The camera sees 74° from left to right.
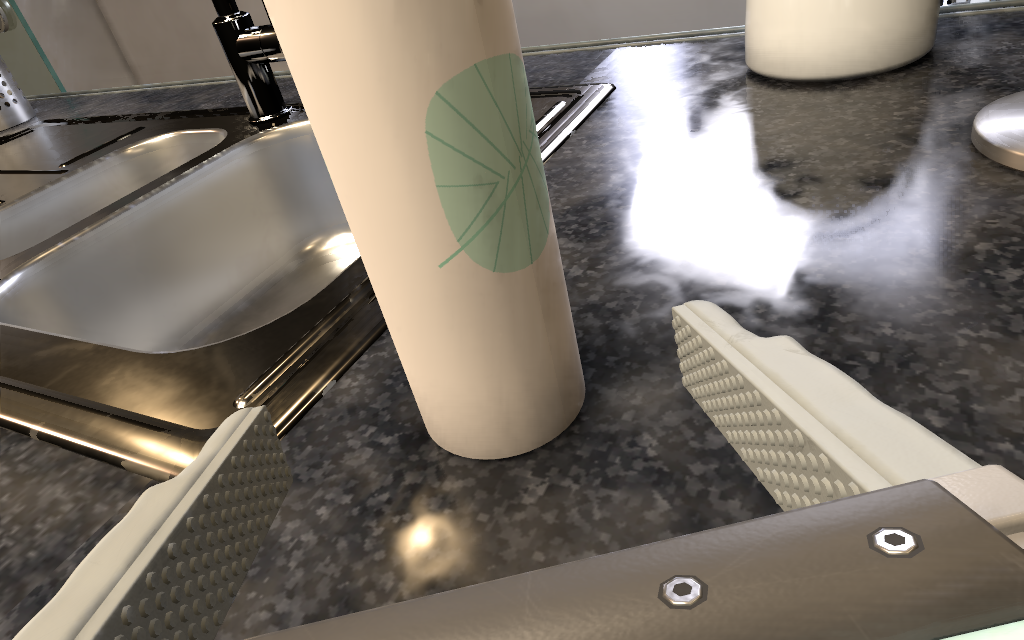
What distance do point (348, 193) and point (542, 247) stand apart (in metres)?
0.070

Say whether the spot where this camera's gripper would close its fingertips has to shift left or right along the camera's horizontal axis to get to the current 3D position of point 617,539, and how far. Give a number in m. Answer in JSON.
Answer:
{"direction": "right", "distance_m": 0.046}

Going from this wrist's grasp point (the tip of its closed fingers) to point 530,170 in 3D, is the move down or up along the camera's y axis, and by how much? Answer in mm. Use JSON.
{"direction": "up", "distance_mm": 71}

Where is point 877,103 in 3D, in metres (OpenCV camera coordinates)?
(0.266, -0.158, 0.492)

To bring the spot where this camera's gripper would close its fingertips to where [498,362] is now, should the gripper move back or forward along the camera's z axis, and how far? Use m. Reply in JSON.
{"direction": "forward", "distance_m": 0.067}

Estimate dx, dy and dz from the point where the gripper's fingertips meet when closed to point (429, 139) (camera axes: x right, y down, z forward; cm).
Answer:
(-1.5, -7.5, 1.8)

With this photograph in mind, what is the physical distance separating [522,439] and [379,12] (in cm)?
16.5

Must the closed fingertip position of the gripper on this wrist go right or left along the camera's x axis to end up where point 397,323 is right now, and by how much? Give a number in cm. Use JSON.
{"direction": "left", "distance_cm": 3.4}

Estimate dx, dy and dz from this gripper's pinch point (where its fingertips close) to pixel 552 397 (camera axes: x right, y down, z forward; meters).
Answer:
(0.025, 0.011, 0.087)

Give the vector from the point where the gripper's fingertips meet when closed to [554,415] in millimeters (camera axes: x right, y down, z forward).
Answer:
(27, 18, 92)

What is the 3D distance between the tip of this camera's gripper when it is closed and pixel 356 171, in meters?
0.084

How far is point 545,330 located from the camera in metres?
0.256

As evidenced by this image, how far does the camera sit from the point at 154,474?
0.313 meters

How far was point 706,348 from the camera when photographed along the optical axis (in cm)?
15.4

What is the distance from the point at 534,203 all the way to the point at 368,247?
0.195 ft

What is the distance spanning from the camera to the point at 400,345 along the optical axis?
0.263 m

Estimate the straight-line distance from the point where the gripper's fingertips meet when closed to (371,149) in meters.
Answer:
0.082

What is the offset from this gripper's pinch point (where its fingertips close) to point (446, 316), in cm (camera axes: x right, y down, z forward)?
(-1.4, -2.2, 5.4)

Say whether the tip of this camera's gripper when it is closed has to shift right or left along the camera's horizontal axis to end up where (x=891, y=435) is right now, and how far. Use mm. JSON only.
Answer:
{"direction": "right", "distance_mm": 65}

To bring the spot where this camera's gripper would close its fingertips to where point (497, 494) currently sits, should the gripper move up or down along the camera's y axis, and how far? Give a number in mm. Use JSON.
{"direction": "down", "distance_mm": 48}
